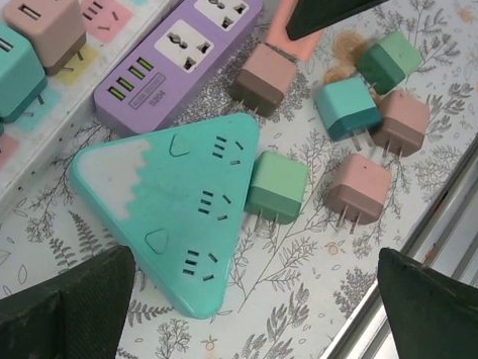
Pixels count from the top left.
In a sideways sweep starting at the far left edge of the camera view, does the gripper line up with the teal triangular socket after or before its current spot?
Options: before | after
before
After a horizontal mirror of the image, is the green plug at (277, 187) found to the right or left of the teal triangular socket?
Options: left | right
left
With the gripper at the image centre, which of its sides is more likely to bump the pink plug at (48, 17), right or left?
Options: right | left
left
Would a block dropped immediately to the image-right of the pink plug at (48, 17) crowd the space between the pink plug at (48, 17) and the green plug at (277, 187)?
Options: no | yes
yes
